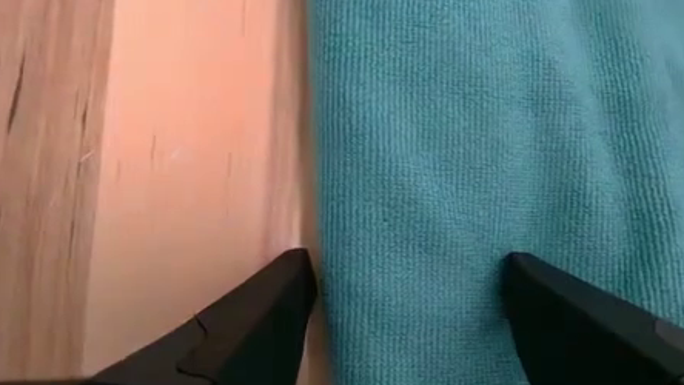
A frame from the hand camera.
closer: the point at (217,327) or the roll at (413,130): the point at (217,327)
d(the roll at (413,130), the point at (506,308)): 44 mm
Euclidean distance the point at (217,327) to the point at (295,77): 59 mm
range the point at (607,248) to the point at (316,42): 82 mm
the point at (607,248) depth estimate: 114 mm
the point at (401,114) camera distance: 108 mm
